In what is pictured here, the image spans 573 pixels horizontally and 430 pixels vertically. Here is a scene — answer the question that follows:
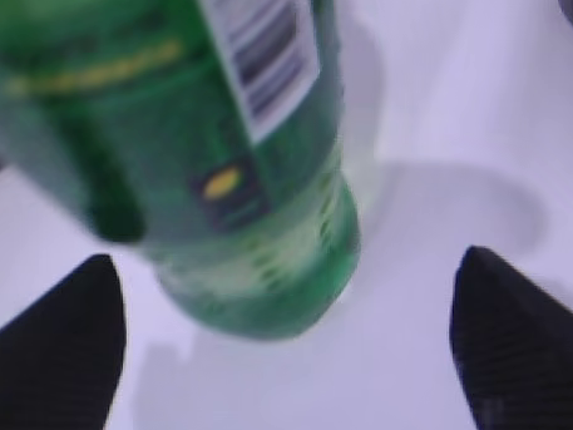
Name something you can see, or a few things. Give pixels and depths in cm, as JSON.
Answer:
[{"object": "green bottle", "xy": [169, 105], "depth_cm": 7.1}]

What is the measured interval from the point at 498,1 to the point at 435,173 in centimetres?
7.6

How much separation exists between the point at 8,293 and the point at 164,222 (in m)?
0.128

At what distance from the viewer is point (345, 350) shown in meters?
0.171

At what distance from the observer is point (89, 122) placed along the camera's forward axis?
70mm

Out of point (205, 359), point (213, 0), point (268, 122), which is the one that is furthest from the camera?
point (205, 359)

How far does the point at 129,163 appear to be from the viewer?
8.0cm

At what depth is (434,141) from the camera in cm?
19.6

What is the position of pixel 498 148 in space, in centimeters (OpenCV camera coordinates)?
(6.6, -2.1, 19.1)

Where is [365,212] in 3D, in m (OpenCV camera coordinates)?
(0.024, -0.001, 0.189)

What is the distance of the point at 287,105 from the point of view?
84 millimetres

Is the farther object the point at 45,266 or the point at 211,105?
the point at 45,266

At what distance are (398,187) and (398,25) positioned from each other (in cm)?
6.8

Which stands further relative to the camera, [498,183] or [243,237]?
[498,183]

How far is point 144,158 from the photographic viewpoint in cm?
7.9

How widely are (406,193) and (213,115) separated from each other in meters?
0.123

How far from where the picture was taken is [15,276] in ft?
0.668

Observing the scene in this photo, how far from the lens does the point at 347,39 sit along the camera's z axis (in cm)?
22.2
